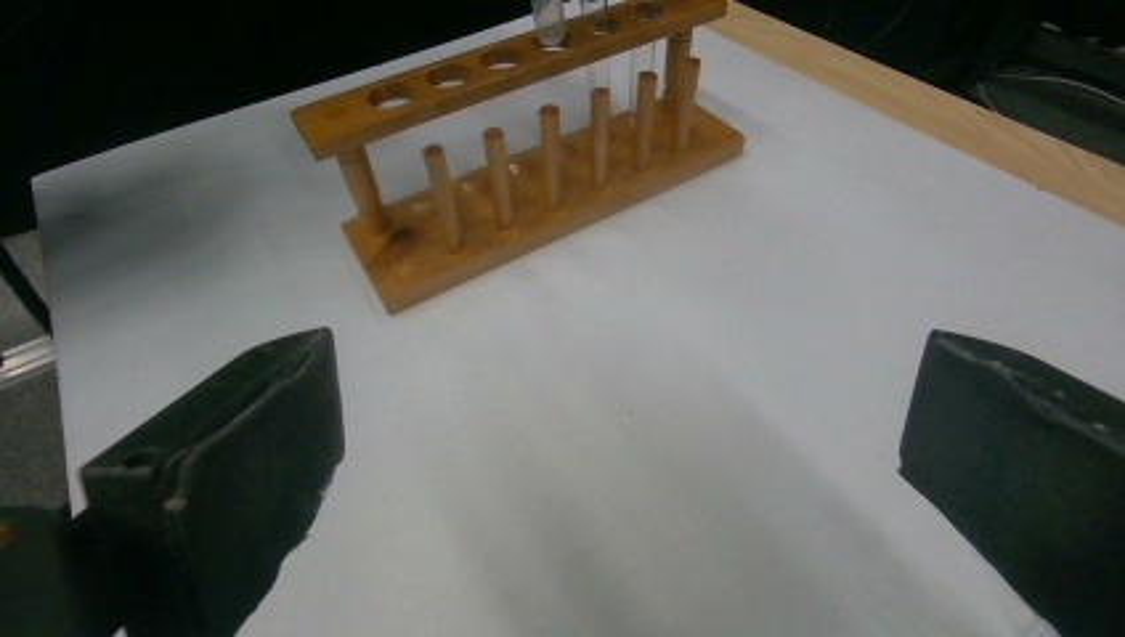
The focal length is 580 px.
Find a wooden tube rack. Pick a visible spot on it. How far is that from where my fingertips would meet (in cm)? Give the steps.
Where the fingertips would meet: at (607, 351), depth ~ 11.2 cm
Wooden tube rack: at (431, 240), depth ~ 30.8 cm
Forward = object depth - fingertip depth = 30.8 - 11.2 = 19.6 cm
Right of the fingertips ~ -7.8 cm
Down from the fingertips ~ -4.8 cm
Distance = sqrt(forward**2 + right**2 + down**2) = sqrt(19.6**2 + (-7.8)**2 + (-4.8)**2) = 21.6 cm
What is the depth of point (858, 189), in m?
0.342
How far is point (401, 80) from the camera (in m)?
0.277
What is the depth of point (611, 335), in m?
0.280
